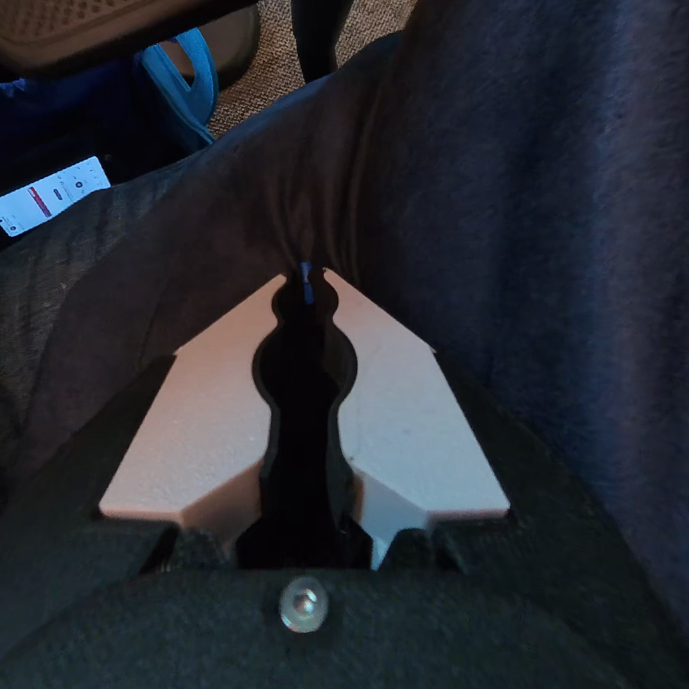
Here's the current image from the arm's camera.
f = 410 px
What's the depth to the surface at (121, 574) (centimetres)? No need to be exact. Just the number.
5
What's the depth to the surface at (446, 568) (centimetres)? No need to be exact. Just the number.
6
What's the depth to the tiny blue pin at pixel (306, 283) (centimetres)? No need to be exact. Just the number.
14
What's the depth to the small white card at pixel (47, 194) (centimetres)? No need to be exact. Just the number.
48
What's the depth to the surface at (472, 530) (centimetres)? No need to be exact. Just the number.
7
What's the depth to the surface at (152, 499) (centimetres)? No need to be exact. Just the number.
6
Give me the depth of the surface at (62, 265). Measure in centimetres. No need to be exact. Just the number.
15
